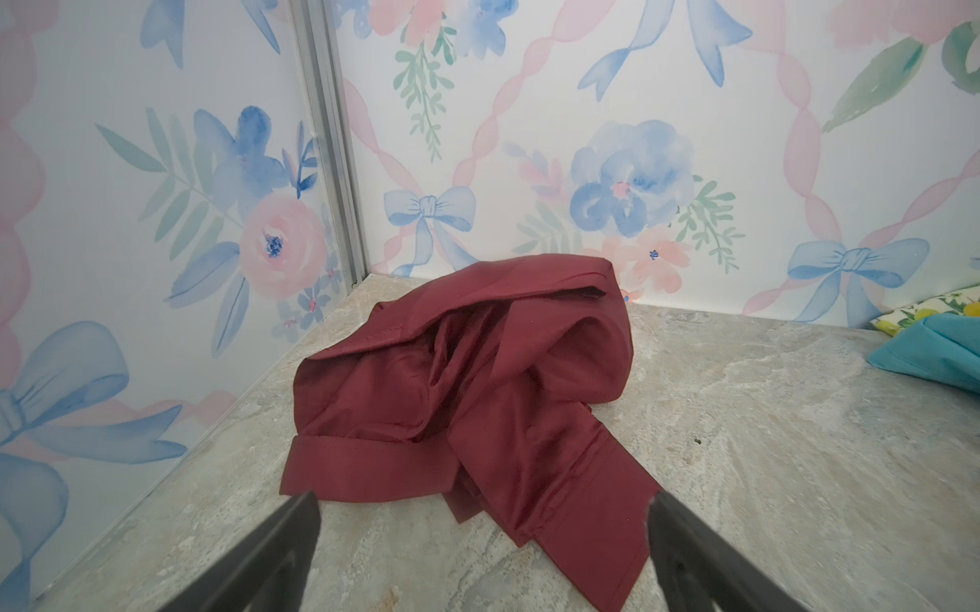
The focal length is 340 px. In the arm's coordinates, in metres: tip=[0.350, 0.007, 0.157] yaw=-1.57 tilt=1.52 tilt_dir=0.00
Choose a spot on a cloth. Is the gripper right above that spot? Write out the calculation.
Cloth: at (447, 400)
Going straight down, the gripper lands: below the image
Error right in the image ≈ -0.022 m
Error up in the image ≈ 0.126 m
Image right, in the arm's axes = (cos(yaw), sin(yaw)) = (cos(-1.57), sin(-1.57)) = (0.001, -1.000)
Image up, in the arm's axes = (-sin(yaw), cos(yaw)) = (1.000, 0.001)
Move = error right · image right + error up · image up = -0.022 · (0.001, -1.000) + 0.126 · (1.000, 0.001) = (0.126, 0.022) m
New position = tip + move = (0.350, 0.007) + (0.126, 0.022) = (0.476, 0.029) m
Length of the move = √(0.126² + 0.022²) = 0.128 m
Lined up (within 0.02 m)? 0.128 ≥ 0.02, so no
